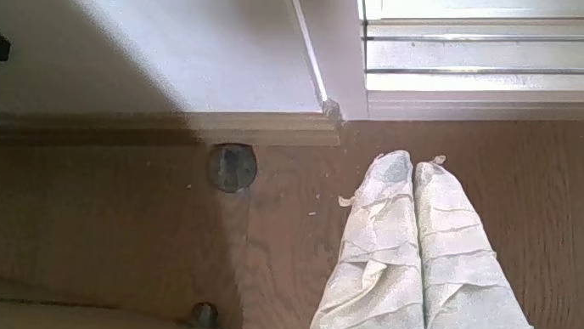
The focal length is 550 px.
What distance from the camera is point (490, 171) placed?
652mm

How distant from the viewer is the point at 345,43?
1.669 feet

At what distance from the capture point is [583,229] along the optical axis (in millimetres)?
615

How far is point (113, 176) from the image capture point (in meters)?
0.720

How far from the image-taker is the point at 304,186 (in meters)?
0.683

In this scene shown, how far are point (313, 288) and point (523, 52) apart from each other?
0.367m

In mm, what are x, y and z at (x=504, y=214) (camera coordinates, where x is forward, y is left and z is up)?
(635, -256, -60)

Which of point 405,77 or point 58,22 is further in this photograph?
point 405,77

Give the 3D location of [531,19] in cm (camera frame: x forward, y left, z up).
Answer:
(62.6, -28.1, 17.0)

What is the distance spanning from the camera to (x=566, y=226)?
619mm

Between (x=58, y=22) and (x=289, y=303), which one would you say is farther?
(x=289, y=303)

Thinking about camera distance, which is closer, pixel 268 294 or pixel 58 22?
pixel 58 22

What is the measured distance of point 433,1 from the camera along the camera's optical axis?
647 millimetres

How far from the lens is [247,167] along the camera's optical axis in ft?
2.288

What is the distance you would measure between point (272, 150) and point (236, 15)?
267 millimetres

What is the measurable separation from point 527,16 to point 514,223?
0.244m

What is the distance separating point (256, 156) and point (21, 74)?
26.6cm

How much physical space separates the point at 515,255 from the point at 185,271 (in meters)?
0.393

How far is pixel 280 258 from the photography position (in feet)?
2.167

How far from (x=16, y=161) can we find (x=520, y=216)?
63.5cm

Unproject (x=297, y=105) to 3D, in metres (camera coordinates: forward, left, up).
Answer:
(0.619, -0.008, 0.064)
